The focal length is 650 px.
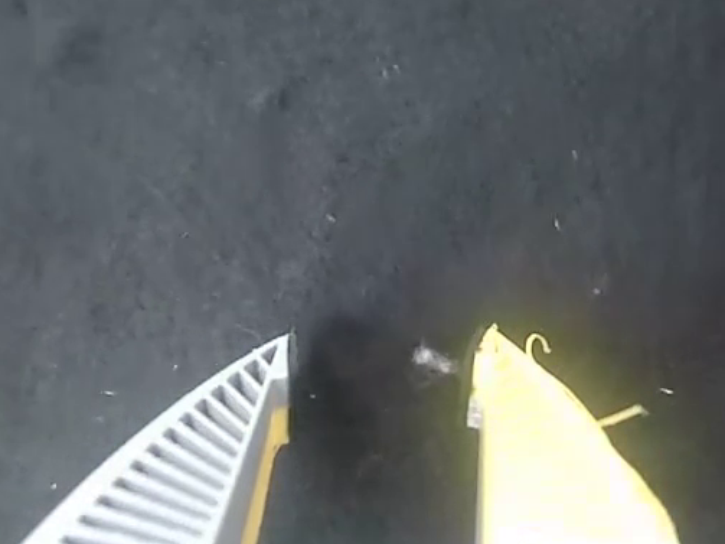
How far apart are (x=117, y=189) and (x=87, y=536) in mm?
85

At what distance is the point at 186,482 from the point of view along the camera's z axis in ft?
0.285

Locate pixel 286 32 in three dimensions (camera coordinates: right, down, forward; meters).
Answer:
(-0.016, -0.051, 0.140)

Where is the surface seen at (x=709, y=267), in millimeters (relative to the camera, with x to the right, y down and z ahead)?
(65, -1, 122)

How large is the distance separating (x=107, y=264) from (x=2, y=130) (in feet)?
0.137

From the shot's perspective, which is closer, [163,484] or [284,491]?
[163,484]

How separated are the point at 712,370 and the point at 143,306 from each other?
113 millimetres

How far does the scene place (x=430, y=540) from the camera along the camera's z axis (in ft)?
0.415

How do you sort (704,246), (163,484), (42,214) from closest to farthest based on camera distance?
(163,484), (704,246), (42,214)

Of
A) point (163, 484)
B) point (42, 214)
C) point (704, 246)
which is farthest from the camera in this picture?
point (42, 214)

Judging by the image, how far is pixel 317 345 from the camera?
0.133 meters

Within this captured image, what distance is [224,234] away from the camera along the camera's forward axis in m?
0.139

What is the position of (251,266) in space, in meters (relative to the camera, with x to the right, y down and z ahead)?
(-0.023, -0.001, 0.137)

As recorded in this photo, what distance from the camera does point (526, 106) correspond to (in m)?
0.130

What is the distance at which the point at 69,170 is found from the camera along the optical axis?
147 millimetres

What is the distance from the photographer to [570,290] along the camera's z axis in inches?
4.96

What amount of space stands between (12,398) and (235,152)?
0.238 feet

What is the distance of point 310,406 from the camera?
0.132m

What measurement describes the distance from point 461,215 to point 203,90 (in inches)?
2.46

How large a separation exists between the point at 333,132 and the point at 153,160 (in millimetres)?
40

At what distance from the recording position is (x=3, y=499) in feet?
0.467

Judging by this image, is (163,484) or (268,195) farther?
(268,195)
